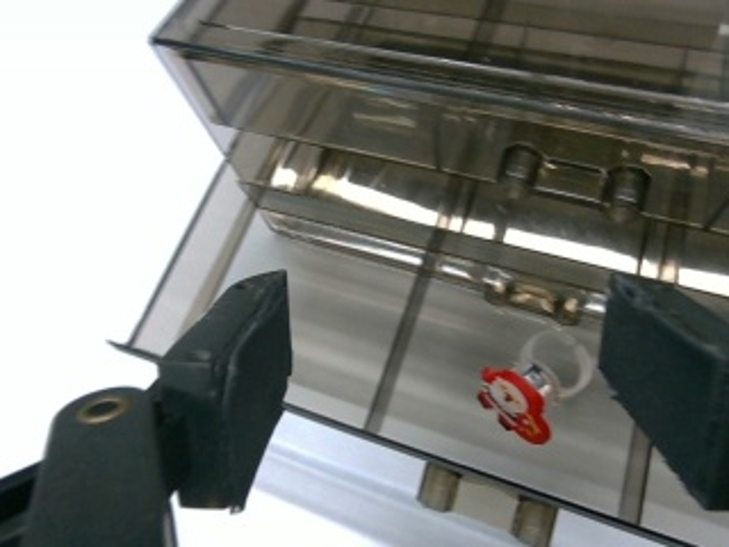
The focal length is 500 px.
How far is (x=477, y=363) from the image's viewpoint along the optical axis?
0.186m

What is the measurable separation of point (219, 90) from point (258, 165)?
0.118 feet

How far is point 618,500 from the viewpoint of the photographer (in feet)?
0.515

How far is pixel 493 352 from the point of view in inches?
7.35

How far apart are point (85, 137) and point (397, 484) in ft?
0.804

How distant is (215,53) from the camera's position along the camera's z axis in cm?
13.4

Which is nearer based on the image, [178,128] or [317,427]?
[317,427]

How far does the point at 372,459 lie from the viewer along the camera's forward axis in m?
0.178

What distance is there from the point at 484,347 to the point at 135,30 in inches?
11.42

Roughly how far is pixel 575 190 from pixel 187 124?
22.2 cm

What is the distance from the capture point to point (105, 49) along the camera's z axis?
0.315 metres

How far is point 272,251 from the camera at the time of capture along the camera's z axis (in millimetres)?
226

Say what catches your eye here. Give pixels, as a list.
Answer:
- small red toy ring (515,402)

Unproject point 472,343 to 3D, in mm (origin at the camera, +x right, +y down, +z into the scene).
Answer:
(42, 27, 190)

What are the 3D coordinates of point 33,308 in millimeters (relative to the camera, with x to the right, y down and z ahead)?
(-149, 16, 235)

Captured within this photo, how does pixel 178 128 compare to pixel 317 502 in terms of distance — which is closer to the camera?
pixel 317 502

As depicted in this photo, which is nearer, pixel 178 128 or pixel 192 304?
pixel 192 304

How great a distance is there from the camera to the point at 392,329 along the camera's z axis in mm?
199
